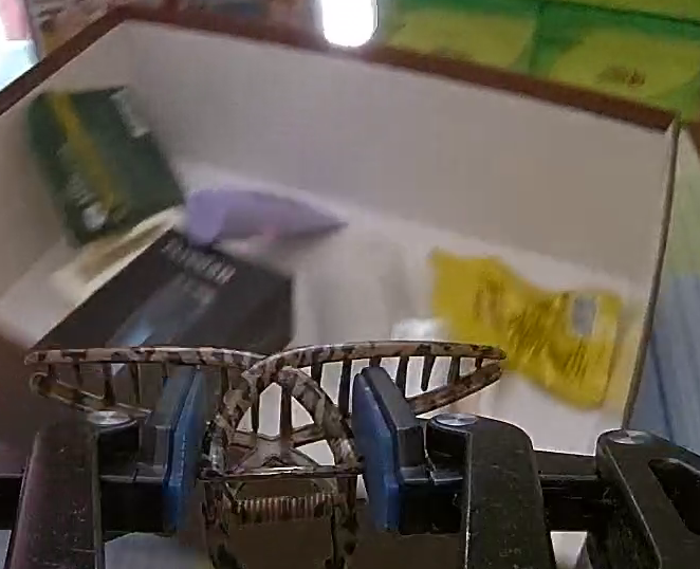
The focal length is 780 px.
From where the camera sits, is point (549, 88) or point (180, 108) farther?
point (180, 108)

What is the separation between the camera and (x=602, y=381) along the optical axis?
15.56 inches

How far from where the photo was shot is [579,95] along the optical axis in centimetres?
38.2

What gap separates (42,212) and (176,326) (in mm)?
149

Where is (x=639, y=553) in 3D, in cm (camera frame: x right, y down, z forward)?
(3.0, 2.8, 7.5)

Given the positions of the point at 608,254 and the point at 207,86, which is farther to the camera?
the point at 207,86

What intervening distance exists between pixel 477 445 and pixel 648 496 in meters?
0.022

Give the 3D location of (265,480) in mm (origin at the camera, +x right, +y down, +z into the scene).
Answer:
(-13, 31, 120)

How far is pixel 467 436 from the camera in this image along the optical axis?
97 millimetres

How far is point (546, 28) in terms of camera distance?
21.11 inches

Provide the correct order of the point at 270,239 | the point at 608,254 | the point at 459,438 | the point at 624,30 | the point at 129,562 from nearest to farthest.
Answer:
the point at 459,438 < the point at 129,562 < the point at 608,254 < the point at 270,239 < the point at 624,30

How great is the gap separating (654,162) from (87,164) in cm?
31.3

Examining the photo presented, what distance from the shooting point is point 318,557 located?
0.123 m

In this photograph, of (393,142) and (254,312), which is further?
(393,142)

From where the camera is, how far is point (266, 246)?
1.554 ft

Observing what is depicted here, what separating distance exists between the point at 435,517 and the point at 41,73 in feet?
1.317

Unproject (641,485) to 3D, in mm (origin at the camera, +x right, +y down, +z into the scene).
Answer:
(32, 23, 82)

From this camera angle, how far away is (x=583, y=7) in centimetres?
51.9

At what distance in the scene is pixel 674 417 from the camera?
1.259 ft

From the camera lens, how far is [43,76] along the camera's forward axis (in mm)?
420

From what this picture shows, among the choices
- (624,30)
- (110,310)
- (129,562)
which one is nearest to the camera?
(129,562)

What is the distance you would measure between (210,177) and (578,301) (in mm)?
254

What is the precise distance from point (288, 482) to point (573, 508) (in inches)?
1.84
